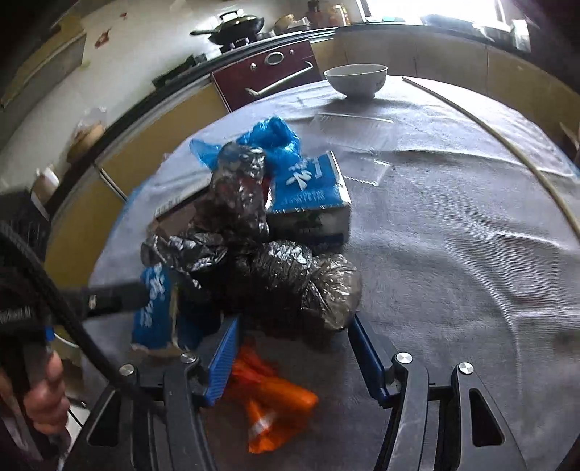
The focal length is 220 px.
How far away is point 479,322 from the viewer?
3.86 inches

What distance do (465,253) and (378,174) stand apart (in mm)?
109

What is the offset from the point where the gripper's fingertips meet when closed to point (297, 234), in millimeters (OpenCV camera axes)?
(2, -50, 21)

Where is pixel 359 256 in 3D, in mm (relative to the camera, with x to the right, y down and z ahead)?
(46, 0, 152)

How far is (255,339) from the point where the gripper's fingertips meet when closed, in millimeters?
36

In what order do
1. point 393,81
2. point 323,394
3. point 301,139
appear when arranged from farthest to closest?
1. point 393,81
2. point 301,139
3. point 323,394

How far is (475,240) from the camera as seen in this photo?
0.412 feet

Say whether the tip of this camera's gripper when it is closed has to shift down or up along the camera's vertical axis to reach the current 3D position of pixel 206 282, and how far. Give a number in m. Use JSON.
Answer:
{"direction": "up", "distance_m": 0.021}

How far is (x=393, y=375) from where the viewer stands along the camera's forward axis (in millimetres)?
67

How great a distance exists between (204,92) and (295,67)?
455mm

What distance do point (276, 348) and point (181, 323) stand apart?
0.066 metres

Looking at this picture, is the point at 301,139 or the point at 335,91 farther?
the point at 335,91

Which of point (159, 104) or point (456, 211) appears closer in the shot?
point (456, 211)

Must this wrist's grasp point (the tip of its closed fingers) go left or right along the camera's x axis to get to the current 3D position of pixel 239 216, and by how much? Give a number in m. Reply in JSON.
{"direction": "left", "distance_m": 0.032}

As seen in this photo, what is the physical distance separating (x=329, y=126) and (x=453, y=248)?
0.234 metres

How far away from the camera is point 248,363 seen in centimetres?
11.8

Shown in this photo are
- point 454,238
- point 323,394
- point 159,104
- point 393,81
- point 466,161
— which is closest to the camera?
point 323,394

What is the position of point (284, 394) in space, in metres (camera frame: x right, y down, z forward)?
(-0.005, 0.074, 0.103)

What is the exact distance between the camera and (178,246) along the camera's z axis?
0.115m

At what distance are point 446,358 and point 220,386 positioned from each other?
119mm

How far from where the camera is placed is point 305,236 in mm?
151

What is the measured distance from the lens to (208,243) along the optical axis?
0.121m

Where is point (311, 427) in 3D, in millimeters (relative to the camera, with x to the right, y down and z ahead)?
(10, 99, 100)

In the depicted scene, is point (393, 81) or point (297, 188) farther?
point (393, 81)

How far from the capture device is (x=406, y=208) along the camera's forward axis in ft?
0.526

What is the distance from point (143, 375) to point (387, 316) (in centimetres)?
13.0

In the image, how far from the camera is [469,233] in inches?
5.12
